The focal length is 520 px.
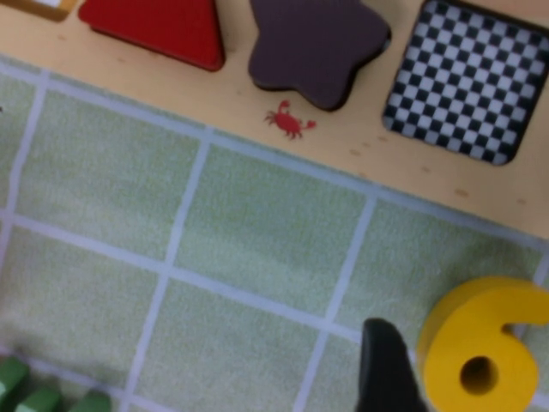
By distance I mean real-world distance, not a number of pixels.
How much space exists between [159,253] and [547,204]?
0.10m

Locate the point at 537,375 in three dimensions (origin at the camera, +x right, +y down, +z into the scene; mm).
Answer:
(65, 39, 126)

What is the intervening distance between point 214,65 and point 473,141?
0.07 meters

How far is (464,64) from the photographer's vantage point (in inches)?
5.07

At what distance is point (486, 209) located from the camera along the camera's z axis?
12.8cm

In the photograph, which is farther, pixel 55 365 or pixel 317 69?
pixel 55 365

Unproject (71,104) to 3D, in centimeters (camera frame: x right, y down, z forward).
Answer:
(-5.3, -2.9, 14.2)

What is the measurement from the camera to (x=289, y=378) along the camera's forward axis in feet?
0.48

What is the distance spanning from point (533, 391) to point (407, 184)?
0.06 meters

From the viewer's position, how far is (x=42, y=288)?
149 millimetres

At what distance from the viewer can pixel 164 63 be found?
13.2 cm

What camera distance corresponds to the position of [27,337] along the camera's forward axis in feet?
0.50

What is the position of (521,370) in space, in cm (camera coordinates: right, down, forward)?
(6.1, 3.8, 12.6)

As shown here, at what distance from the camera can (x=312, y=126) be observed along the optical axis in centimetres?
13.0

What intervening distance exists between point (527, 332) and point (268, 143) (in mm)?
85

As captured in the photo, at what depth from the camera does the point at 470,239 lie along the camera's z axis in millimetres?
137

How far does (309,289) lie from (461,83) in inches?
2.59

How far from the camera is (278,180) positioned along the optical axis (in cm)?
13.9

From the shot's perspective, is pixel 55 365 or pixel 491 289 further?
pixel 55 365

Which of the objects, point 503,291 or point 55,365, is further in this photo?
point 55,365
